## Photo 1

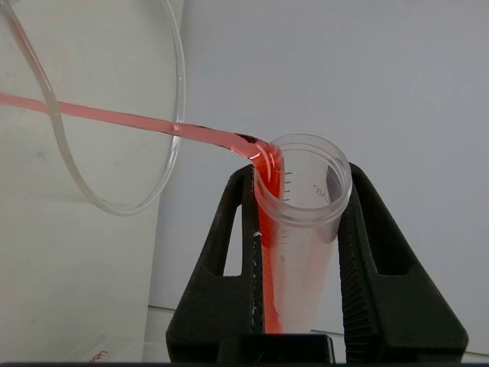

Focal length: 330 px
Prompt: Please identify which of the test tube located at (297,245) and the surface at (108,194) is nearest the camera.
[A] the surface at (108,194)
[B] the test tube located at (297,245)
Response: B

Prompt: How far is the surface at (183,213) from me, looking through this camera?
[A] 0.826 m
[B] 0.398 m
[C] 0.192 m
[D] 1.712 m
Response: B

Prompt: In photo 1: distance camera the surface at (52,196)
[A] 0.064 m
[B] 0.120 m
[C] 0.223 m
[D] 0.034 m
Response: C

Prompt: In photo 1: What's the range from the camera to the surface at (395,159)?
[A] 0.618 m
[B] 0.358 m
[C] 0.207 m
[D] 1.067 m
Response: B

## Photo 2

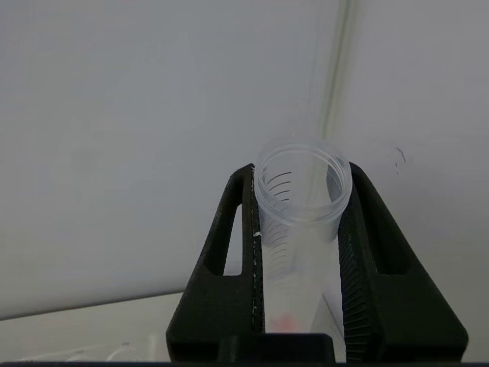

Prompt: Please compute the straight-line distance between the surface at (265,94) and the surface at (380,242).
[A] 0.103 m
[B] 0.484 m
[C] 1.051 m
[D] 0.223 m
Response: D

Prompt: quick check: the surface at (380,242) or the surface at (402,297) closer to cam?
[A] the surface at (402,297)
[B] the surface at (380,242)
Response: A

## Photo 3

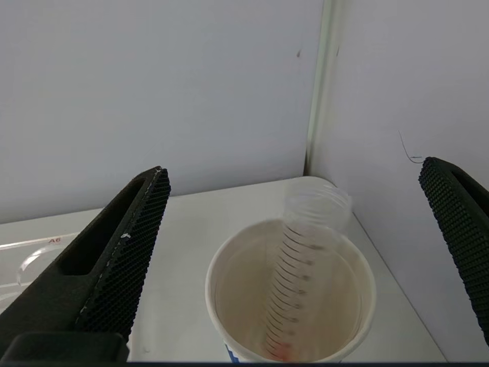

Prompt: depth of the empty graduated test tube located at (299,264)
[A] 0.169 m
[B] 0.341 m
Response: A

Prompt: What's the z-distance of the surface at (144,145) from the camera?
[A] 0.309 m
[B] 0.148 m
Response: A

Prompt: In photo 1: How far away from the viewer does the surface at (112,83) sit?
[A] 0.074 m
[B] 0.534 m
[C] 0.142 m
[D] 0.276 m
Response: D

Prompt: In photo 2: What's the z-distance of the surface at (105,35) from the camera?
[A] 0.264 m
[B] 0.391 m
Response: A

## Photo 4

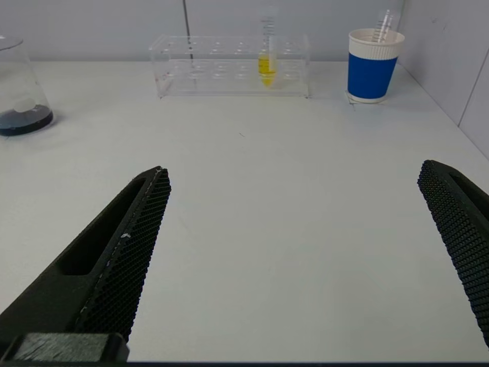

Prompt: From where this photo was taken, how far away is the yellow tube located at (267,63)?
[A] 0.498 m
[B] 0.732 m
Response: A

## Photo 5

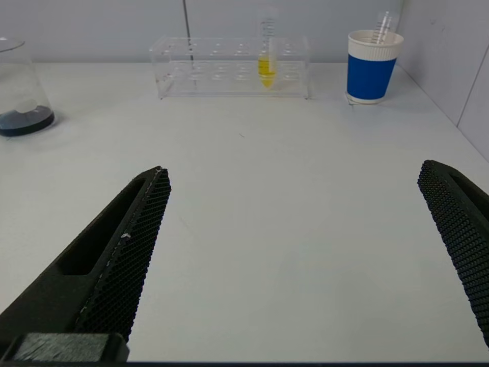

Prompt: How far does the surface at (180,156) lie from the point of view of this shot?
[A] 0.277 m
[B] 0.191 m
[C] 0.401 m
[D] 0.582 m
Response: C

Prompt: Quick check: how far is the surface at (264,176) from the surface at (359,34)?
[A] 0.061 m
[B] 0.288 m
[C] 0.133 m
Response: B

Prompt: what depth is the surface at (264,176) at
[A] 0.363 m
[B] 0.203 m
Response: A

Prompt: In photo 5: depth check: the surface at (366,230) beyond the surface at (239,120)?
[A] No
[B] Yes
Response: A

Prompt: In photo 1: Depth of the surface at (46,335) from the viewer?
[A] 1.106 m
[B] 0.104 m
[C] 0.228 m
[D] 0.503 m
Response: C

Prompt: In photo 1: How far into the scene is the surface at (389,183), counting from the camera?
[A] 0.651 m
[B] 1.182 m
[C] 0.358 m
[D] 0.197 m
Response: C

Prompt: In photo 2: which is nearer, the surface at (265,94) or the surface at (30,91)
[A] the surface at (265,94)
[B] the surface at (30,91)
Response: B

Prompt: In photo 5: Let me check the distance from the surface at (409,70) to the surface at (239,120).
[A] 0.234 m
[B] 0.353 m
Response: B

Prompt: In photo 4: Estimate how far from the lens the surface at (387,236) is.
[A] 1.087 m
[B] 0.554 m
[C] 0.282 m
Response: C

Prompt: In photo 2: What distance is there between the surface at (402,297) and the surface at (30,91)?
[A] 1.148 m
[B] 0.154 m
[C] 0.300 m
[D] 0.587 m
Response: C

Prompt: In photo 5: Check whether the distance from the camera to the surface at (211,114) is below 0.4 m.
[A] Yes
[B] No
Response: B

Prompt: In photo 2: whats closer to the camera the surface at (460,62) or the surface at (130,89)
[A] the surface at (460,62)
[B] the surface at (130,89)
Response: A

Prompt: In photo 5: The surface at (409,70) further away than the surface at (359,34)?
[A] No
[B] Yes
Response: B

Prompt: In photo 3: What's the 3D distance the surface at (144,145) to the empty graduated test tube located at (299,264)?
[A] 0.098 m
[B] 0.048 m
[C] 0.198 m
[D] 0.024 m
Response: C

